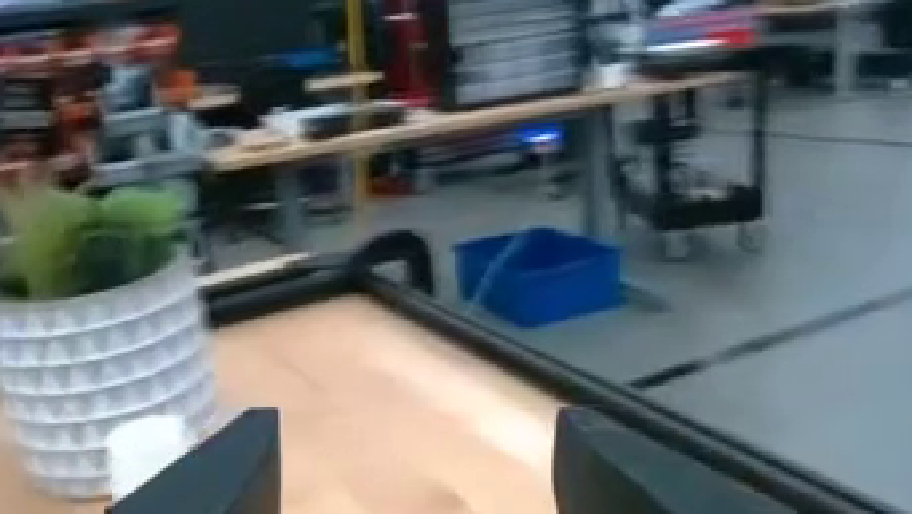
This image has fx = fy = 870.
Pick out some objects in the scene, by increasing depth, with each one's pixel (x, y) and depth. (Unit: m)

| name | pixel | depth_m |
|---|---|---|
| wooden workbench | [423, 127] | 2.474 |
| blue plastic bin | [546, 277] | 2.787 |
| black rolling cart | [659, 180] | 3.159 |

